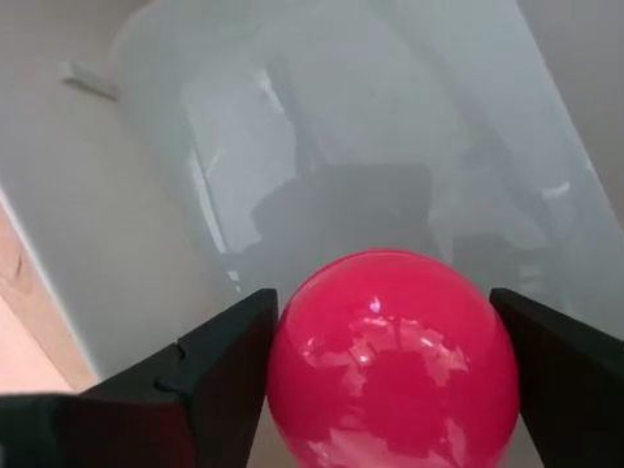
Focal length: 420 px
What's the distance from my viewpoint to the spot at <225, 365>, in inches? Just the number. 2.9
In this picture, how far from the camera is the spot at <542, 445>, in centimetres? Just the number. 8.0
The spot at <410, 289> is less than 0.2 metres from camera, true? Yes.
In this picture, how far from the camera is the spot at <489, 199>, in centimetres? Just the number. 12.0
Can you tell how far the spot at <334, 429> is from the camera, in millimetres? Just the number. 81
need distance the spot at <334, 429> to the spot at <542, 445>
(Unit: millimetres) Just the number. 42
